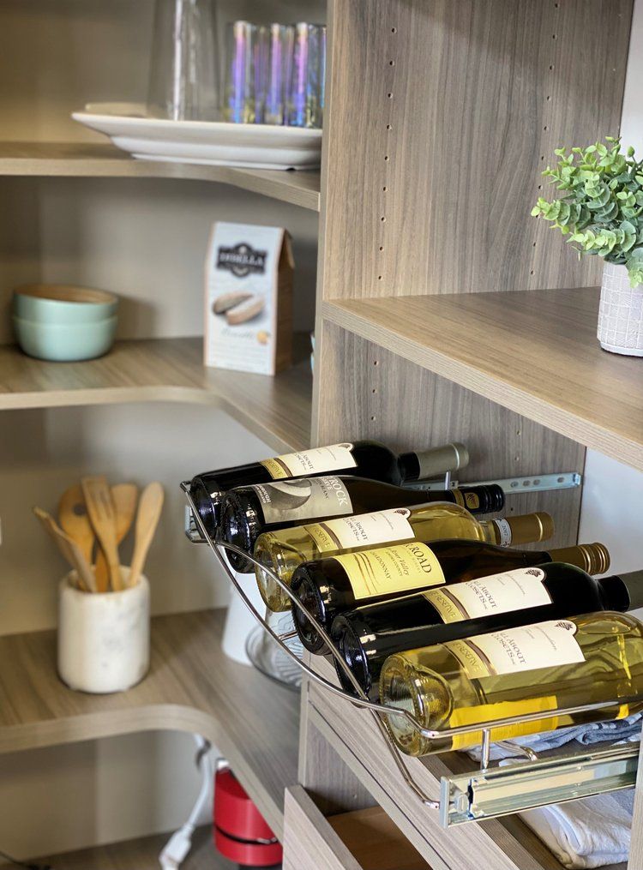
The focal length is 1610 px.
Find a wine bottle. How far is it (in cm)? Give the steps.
Location: (408, 577)
Endpoints: (293, 605), (601, 545)
Apparent size = sqrt((601 - 293)^2 + (605 - 545)^2) = 314 px
Physical size ≈ 27.6 cm
Distance from the camera = focal length * physical size / apparent size = 1610 * 27.6 / 314 = 141.5 cm
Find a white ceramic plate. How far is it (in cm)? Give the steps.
Location: (201, 139)
Endpoints: (73, 118), (320, 153)
Apparent size = sqrt((320 - 73)^2 + (153 - 118)^2) = 249 px
Physical size ≈ 28.8 cm
Distance from the camera = focal length * physical size / apparent size = 1610 * 28.8 / 249 = 186.2 cm
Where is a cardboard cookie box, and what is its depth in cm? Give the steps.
Location: (249, 299)
Endpoints: (247, 225), (249, 370)
Apparent size = sqrt((249 - 247)^2 + (370 - 225)^2) = 145 px
Physical size ≈ 19.0 cm
Distance from the camera = focal length * physical size / apparent size = 1610 * 19.0 / 145 = 211.0 cm
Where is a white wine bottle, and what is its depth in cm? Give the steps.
Location: (385, 532)
Endpoints: (256, 559), (546, 514)
Apparent size = sqrt((546 - 256)^2 + (559 - 514)^2) = 293 px
Physical size ≈ 26.8 cm
Distance from the camera = focal length * physical size / apparent size = 1610 * 26.8 / 293 = 147.3 cm
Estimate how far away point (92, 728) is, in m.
2.15
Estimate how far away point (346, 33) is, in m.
1.57
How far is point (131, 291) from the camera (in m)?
2.25
